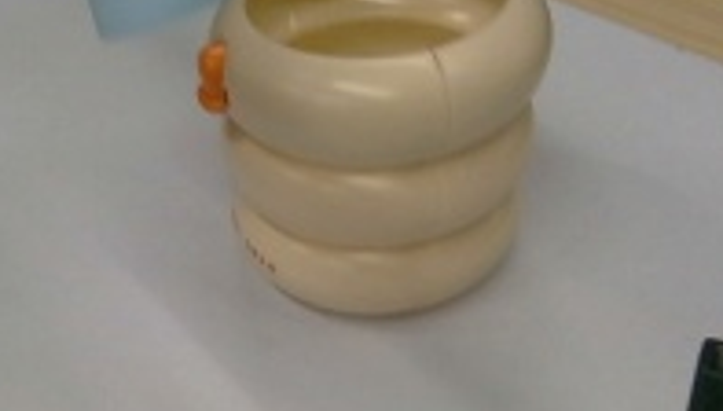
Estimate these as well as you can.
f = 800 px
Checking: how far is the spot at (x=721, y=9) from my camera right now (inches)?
Roughly 18in.
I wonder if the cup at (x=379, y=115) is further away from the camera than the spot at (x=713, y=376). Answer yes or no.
Yes.
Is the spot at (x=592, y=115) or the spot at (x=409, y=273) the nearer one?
The spot at (x=409, y=273).
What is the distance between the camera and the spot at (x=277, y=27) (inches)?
Roughly 11in.
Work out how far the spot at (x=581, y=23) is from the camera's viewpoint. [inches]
Roughly 17in.
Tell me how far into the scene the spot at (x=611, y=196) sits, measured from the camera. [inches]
Roughly 13in.
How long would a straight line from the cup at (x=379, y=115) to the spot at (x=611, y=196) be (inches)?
Roughly 6in.
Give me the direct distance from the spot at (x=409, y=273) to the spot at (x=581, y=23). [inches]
Roughly 8in.
